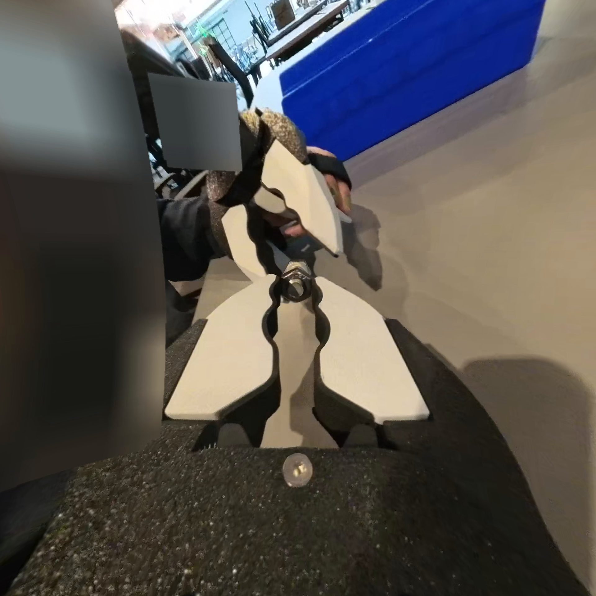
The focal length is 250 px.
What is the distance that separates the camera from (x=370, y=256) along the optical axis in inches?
8.62

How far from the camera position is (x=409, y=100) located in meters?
0.301

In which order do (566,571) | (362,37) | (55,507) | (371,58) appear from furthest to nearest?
(362,37)
(371,58)
(55,507)
(566,571)

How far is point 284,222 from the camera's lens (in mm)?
229

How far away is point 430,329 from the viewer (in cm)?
15.8

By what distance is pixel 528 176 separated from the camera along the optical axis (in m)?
0.194

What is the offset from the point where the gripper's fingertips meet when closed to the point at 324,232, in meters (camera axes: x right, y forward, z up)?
(0.015, -0.006, 0.026)

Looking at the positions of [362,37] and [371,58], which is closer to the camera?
[371,58]

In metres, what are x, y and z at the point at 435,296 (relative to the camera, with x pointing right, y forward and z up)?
(0.093, 0.169, 0.001)

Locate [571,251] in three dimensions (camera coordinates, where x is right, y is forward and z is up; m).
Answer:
(0.161, 0.147, 0.027)

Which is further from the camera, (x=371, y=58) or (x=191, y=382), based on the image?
(x=371, y=58)

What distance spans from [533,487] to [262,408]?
0.119 metres

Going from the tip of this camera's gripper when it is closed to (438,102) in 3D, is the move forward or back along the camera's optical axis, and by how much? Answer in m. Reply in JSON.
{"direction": "forward", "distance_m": 0.164}

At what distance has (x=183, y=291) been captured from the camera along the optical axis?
1.303 feet

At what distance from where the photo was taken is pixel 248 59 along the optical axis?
4.124 meters

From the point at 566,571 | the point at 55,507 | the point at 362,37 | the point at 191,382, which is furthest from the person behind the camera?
the point at 362,37

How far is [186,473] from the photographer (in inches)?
1.88

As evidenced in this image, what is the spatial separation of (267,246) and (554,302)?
171 millimetres

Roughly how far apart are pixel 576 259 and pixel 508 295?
1.59 inches

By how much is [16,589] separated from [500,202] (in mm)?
277

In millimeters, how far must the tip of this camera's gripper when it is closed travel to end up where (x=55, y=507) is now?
222

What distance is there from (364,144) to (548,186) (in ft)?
0.718

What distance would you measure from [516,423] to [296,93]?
34.8 cm

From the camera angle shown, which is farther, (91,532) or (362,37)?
(362,37)

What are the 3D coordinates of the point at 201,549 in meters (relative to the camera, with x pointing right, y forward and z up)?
(-0.015, 0.039, -0.039)

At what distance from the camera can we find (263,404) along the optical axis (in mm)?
69

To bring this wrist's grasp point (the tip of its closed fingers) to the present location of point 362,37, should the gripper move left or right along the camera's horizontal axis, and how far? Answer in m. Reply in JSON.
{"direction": "right", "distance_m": 0.104}
